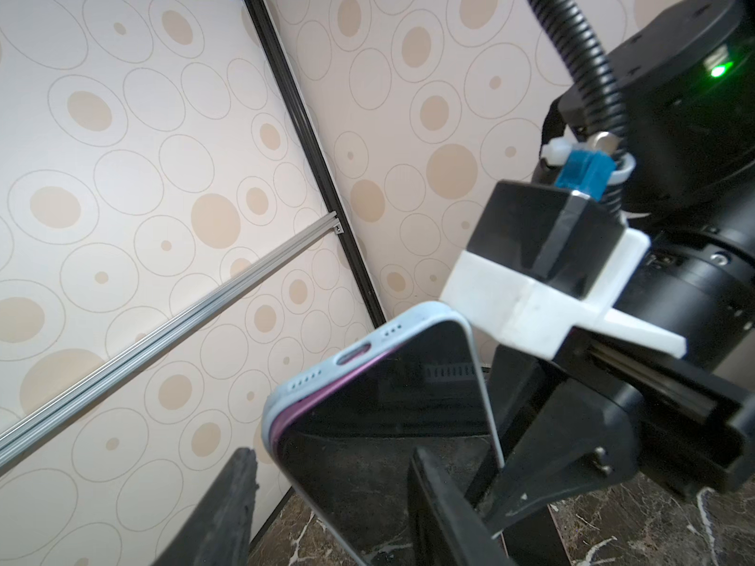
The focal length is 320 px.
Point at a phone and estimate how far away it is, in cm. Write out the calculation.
Pixel: (396, 395)
Endpoints: (305, 498), (486, 391)
Apparent span = √((486 - 305)² + (498 - 391)²) = 210 px
Physical span ≈ 7.4 cm
Depth = focal length × physical span / apparent span = 320 × 7.4 / 210 = 11.3 cm
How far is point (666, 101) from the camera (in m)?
0.121
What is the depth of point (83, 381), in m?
0.466
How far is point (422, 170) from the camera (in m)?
0.696
